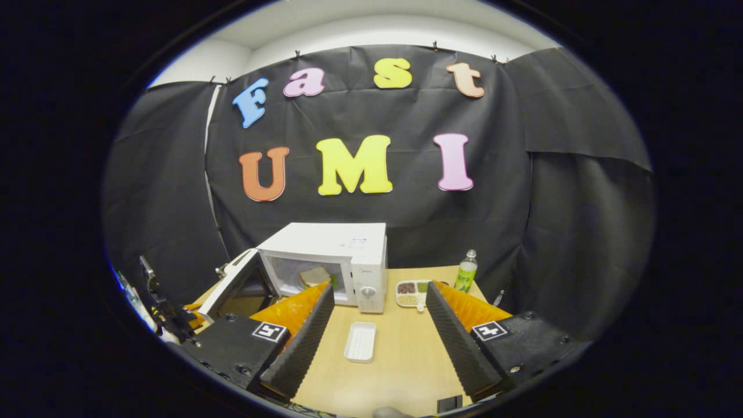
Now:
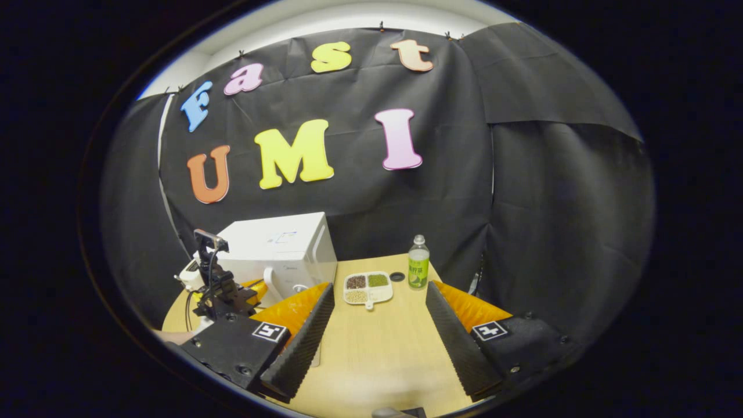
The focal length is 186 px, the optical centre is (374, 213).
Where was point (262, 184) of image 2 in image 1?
[321, 190]
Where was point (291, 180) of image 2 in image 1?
[351, 190]
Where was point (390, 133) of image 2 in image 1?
[447, 156]
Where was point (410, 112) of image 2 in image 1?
[465, 138]
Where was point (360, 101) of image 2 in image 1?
[420, 122]
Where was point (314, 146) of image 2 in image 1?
[376, 160]
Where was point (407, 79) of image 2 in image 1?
[462, 104]
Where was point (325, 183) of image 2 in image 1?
[383, 196]
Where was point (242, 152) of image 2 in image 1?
[302, 157]
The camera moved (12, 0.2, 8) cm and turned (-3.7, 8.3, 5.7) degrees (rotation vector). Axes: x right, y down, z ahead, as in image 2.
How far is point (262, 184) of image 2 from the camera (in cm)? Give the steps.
Same point in image 1: (321, 190)
Lens distortion: too large to triangulate
Depth: about 73.8 cm
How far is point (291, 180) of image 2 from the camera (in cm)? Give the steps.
Same point in image 1: (351, 190)
Lens distortion: too large to triangulate
Depth: about 76.4 cm
